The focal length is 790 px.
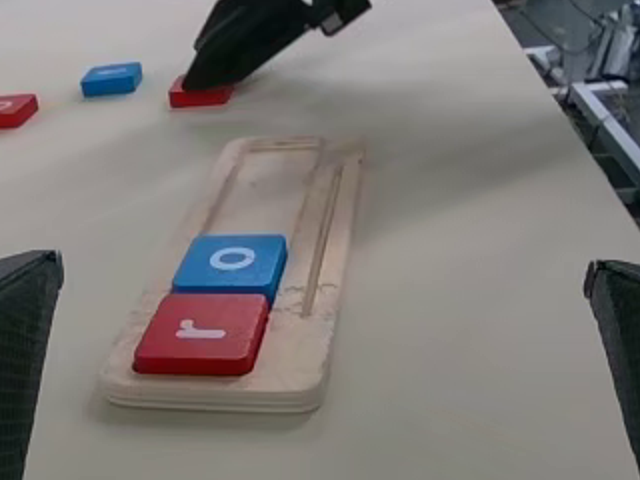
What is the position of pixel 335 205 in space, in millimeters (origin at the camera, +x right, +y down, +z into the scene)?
(5, -12, 277)

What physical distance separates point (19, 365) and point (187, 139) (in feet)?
0.899

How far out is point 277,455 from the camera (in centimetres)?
17.4

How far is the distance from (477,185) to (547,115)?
0.232 ft

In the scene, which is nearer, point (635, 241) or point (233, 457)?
point (233, 457)

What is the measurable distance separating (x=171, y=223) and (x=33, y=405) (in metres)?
0.191

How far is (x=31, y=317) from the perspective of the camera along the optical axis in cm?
8.9

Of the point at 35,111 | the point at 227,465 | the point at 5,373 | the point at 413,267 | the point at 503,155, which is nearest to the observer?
the point at 5,373

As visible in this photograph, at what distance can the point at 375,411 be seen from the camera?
0.184m

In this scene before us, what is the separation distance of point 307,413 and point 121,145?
0.208 meters

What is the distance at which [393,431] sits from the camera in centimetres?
17.7

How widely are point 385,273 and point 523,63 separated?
21.3cm

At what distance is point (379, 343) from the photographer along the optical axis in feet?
0.679

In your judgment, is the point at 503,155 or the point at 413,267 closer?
the point at 413,267

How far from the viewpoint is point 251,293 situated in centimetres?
21.7

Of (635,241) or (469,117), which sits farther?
(469,117)

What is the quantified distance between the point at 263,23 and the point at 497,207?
0.163 metres

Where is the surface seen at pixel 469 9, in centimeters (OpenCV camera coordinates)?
(9.7, -15.1, 52.0)

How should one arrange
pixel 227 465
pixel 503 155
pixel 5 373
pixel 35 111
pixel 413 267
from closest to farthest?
1. pixel 5 373
2. pixel 227 465
3. pixel 413 267
4. pixel 503 155
5. pixel 35 111

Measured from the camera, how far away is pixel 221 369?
0.624 ft

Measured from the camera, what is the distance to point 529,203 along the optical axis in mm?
269

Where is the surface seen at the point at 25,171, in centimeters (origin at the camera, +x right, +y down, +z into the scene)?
(-12.9, -3.0, 33.6)

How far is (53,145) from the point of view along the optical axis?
0.364 metres
